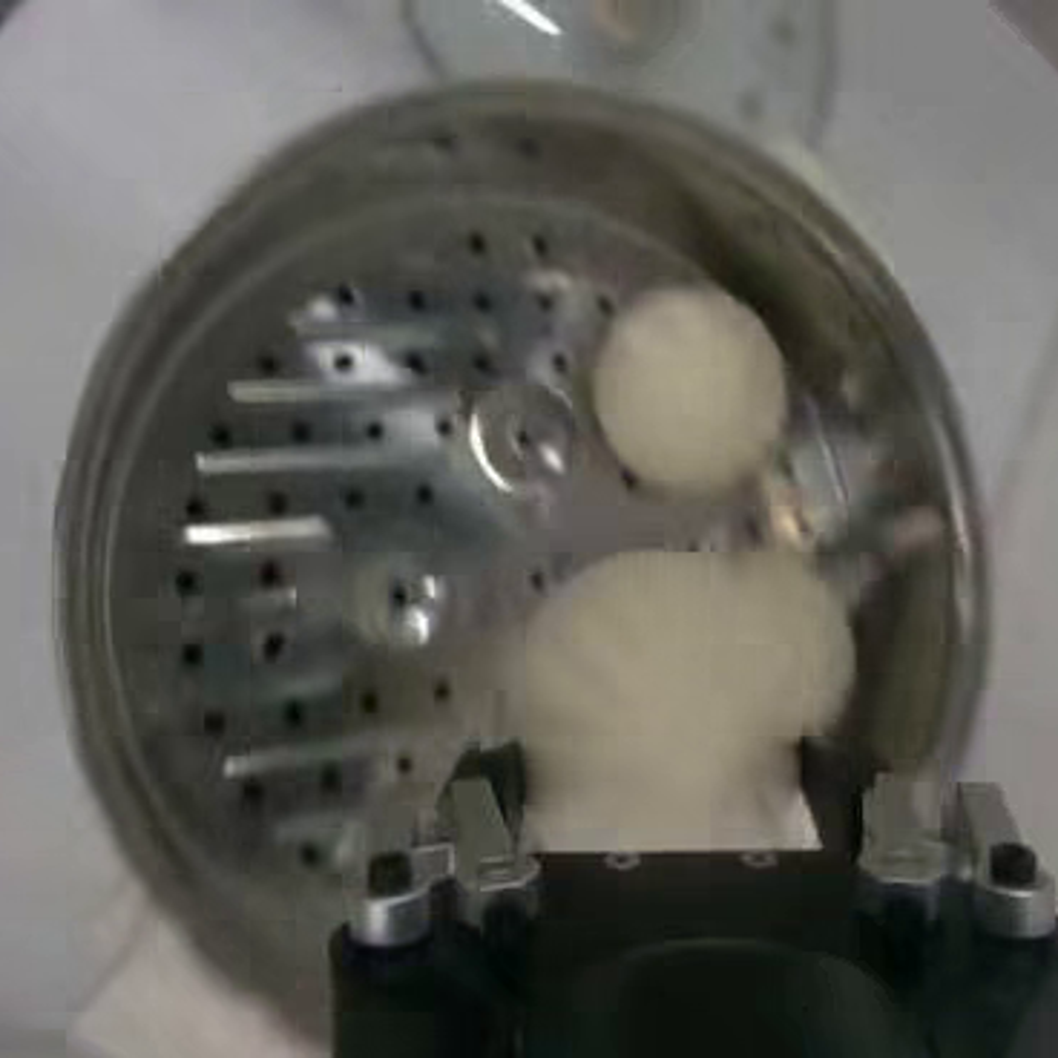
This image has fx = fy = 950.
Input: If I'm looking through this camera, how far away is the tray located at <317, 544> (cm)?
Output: 31.6cm
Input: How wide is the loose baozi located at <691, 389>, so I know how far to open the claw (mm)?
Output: 72mm
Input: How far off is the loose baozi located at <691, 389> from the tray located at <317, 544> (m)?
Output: 0.139m
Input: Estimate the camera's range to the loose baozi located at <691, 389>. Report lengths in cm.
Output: 33.7cm
